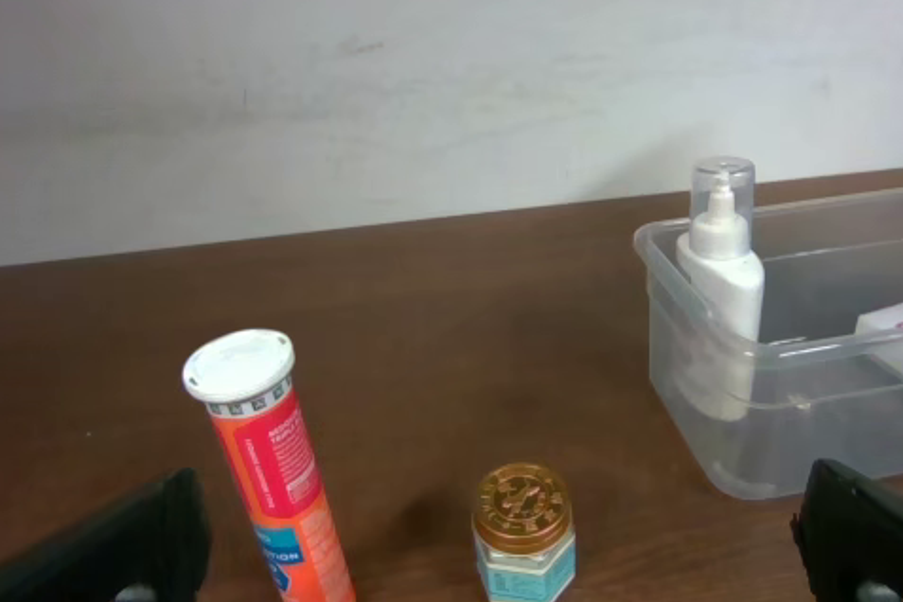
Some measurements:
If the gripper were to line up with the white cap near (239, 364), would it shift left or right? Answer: left
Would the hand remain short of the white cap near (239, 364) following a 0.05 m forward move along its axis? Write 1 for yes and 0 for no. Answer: 1
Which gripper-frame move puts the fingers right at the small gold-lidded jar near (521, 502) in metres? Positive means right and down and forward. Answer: [0.006, 0.114, 0.109]
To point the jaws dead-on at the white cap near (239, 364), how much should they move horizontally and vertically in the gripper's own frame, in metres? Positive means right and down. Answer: [-0.086, 0.038]
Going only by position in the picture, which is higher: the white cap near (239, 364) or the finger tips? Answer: the white cap near (239, 364)
